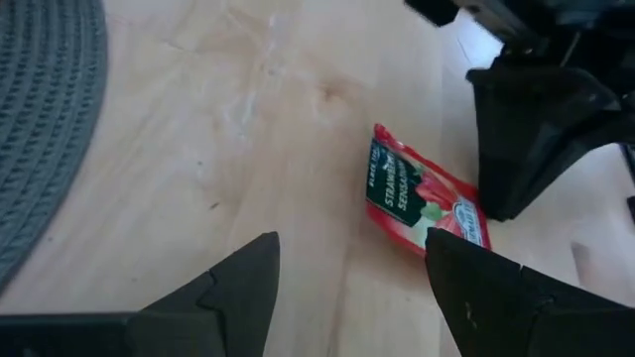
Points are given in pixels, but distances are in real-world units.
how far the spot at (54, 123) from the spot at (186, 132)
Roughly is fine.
Between the spot at (54, 123) and the spot at (186, 132), the distance is 4 cm.

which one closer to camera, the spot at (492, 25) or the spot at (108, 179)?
Measured from the camera, the closer of the spot at (492, 25) and the spot at (108, 179) is the spot at (108, 179).

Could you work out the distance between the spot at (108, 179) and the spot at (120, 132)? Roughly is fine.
The direct distance between the spot at (108, 179) and the spot at (120, 132) works out to 2 cm.

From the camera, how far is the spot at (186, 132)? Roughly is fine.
The spot at (186, 132) sits 13 cm from the camera.

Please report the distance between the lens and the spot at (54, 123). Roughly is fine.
The distance between the lens and the spot at (54, 123) is 11 cm.

